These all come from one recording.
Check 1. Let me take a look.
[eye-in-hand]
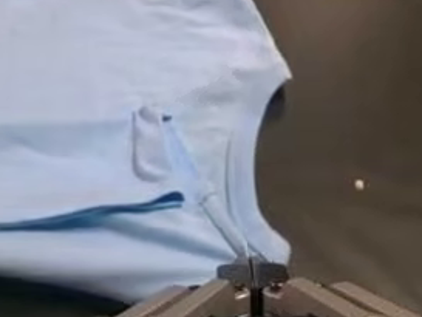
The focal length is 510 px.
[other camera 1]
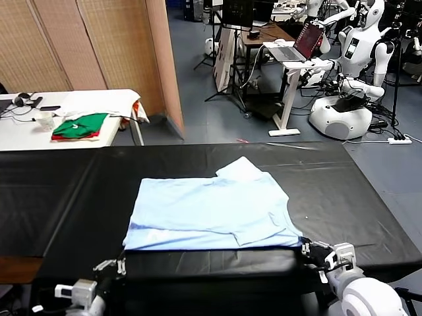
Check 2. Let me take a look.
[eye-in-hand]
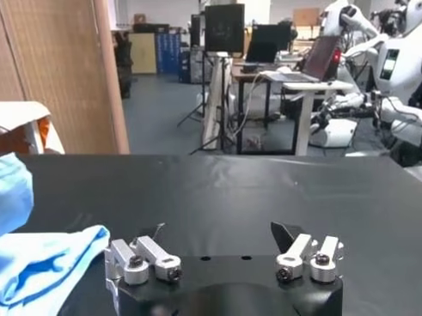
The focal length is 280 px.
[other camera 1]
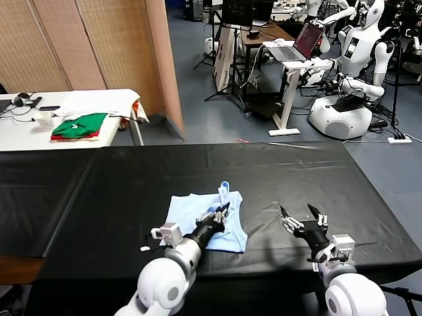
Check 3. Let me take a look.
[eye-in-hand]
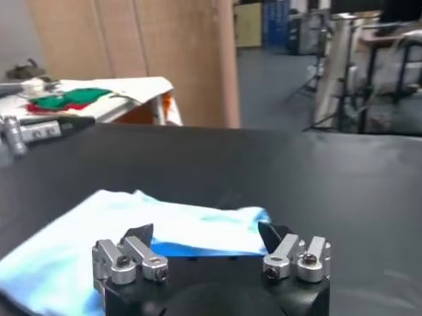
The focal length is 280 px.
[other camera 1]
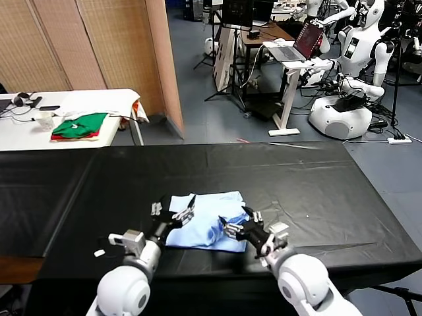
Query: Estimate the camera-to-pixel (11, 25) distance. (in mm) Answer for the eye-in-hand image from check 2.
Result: Roughly 1549 millimetres.
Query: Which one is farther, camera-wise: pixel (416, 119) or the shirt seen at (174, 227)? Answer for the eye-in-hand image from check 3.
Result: My answer is pixel (416, 119).
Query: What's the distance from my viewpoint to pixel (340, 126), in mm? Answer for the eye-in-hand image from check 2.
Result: Roughly 2731 millimetres.
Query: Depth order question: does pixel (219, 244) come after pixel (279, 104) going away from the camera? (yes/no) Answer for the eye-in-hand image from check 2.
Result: no
